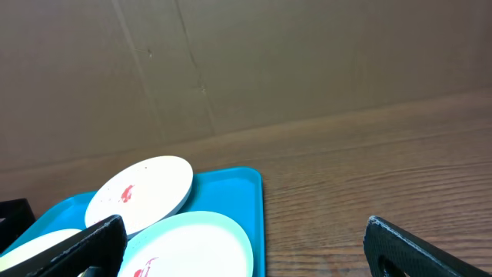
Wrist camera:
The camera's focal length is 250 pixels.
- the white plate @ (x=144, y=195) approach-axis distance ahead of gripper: 294 mm
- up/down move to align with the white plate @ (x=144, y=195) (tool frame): Down by 210 mm
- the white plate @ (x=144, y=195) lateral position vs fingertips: Left by 182 mm
